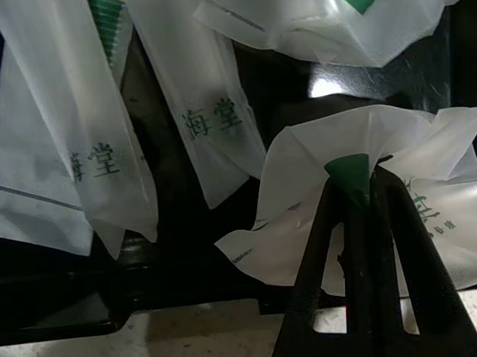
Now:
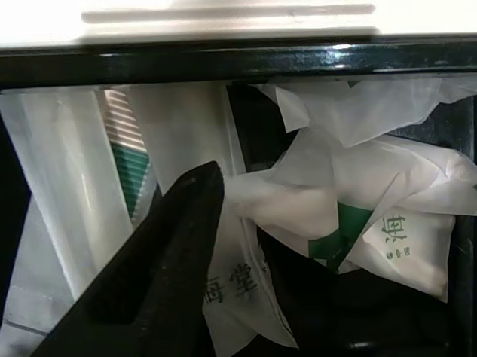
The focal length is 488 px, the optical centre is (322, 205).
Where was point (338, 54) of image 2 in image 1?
out of view
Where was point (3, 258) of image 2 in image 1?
out of view
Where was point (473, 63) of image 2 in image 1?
out of view
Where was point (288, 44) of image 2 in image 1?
out of view
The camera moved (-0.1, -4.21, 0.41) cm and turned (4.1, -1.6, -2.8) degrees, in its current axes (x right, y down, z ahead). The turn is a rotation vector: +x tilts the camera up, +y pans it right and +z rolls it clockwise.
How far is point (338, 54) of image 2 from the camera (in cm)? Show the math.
In image 1: out of view, so can't triangulate
Estimated depth ≈ 12.4 cm
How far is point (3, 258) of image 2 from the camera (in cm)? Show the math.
In image 1: out of view, so can't triangulate
Estimated depth ≈ 17.1 cm
